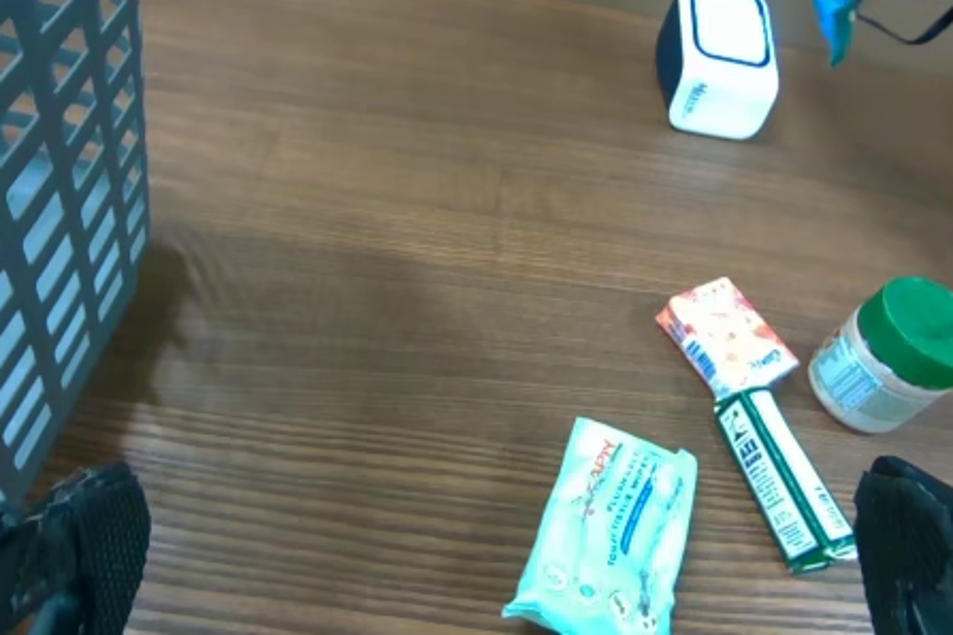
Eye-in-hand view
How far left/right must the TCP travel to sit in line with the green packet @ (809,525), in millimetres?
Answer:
I'd say 157 mm to the right.
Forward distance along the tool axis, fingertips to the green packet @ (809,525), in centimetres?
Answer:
Roughly 18.7 cm ahead of the tips.
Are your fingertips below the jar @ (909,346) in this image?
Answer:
Yep.
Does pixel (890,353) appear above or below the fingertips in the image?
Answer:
In the image, pixel (890,353) is above the fingertips.
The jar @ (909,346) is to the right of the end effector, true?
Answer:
Yep
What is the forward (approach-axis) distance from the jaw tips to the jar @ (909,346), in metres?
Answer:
0.244 m or so.
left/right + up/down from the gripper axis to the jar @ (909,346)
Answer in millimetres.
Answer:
It's 220 mm to the right and 138 mm down in the gripper's frame.
